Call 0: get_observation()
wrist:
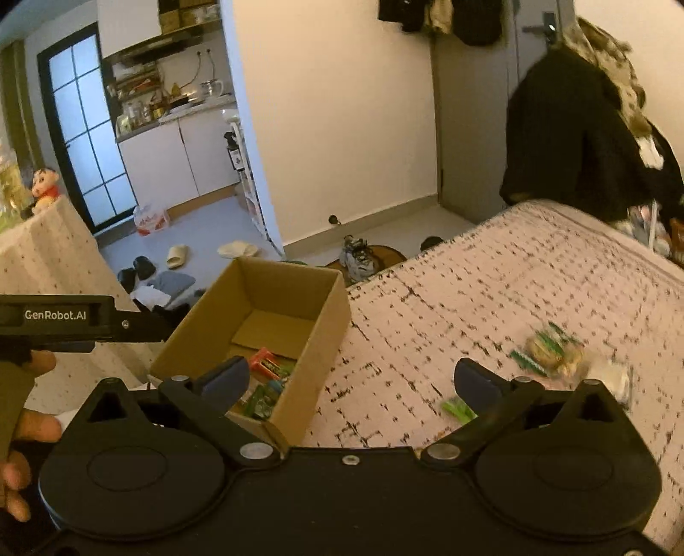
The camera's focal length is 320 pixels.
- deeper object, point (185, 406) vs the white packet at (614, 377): the white packet at (614, 377)
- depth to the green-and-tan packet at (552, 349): 31.3 cm
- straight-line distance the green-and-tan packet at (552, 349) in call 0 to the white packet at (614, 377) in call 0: 8.8 cm
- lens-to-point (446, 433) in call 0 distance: 28.4 cm
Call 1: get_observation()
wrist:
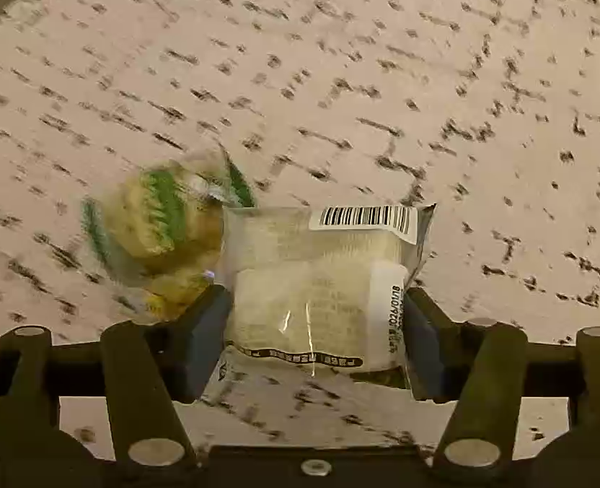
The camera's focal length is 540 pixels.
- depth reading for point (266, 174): 25.7 cm
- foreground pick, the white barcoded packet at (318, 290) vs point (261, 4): the white barcoded packet at (318, 290)
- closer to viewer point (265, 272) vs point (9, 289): point (265, 272)
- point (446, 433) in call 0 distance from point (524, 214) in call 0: 48.4 cm
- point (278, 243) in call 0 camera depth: 144.6 cm
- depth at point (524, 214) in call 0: 57.6 cm
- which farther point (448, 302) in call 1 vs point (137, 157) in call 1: point (137, 157) in call 1
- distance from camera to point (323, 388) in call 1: 19.9 cm
